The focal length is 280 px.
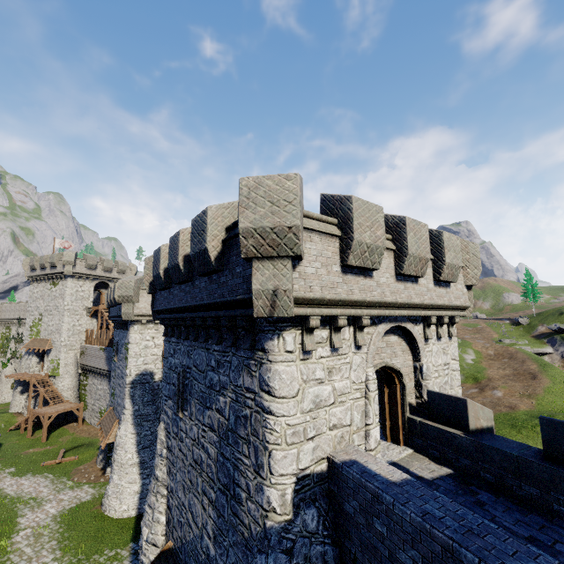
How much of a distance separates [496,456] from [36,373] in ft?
176

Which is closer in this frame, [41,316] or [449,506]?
[449,506]

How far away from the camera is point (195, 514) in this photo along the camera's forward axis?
952 centimetres

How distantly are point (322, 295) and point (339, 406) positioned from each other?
313 cm

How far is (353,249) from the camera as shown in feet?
23.6

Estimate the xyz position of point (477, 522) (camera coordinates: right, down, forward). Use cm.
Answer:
(323, 397, 466)

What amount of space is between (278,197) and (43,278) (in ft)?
167

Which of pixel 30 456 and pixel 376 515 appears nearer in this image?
pixel 376 515

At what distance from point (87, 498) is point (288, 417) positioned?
85.8 feet

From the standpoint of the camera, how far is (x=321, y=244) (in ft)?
23.3

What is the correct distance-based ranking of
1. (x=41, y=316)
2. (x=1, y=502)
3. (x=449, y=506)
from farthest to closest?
(x=41, y=316) > (x=1, y=502) > (x=449, y=506)

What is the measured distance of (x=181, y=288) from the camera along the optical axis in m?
10.9

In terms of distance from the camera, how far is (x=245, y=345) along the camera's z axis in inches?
286

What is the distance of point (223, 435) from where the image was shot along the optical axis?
8289mm

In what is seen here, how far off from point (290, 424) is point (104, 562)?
19.3 m

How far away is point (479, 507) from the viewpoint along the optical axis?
6570mm

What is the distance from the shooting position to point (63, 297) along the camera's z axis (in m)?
40.1

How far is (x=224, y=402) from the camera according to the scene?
8398 mm

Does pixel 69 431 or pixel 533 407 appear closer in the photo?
pixel 533 407

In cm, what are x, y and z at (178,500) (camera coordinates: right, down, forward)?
(-399, 845, 1088)

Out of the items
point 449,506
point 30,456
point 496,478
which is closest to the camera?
point 449,506

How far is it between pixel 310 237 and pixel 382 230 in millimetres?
2327

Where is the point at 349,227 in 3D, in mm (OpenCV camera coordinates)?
(1740, -1399, 7277)
